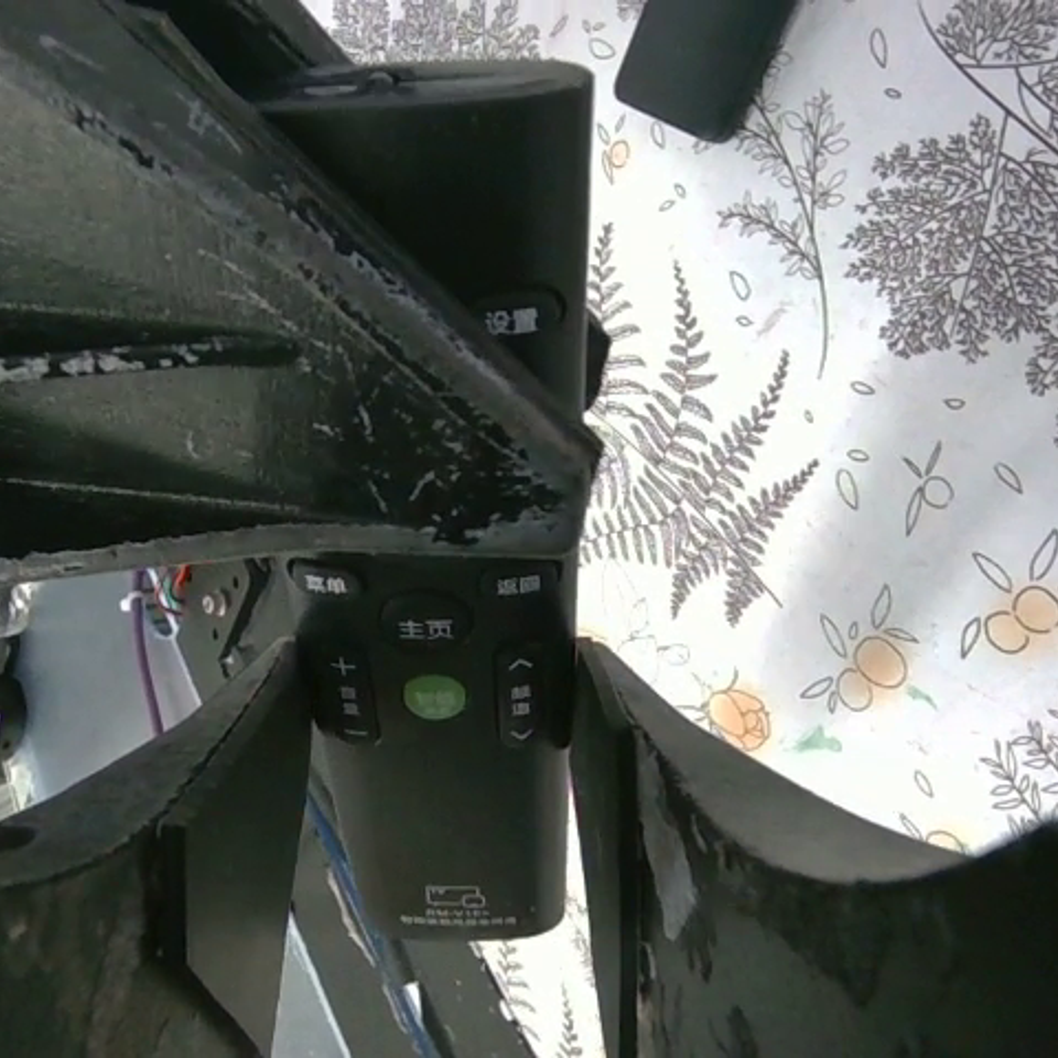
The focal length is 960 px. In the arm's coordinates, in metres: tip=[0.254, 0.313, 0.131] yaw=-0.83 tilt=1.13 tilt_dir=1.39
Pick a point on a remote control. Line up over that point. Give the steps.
Remote control: pixel (452, 144)
Where the gripper would land: (861, 591)
Error right in the picture: about 0.047 m (measured parallel to the ground, though from here the point appears left of the landing spot)
Error up in the picture: about 0.059 m
Picture right, in the arm's axes = (cos(yaw), sin(yaw)) = (cos(-0.83), sin(-0.83)) = (0.675, -0.738)
Picture up, in the arm's axes = (-sin(yaw), cos(yaw)) = (0.738, 0.675)
Move = error right * picture right + error up * picture up = 0.047 * (0.675, -0.738) + 0.059 * (0.738, 0.675) = (0.075, 0.005) m
New position = tip + move = (0.254, 0.313) + (0.075, 0.005) = (0.329, 0.318) m
Length of the move = sqrt(0.075^2 + 0.005^2) = 0.075 m
Lined up before moving (within 0.02 m)? 0.075 >= 0.02, so no
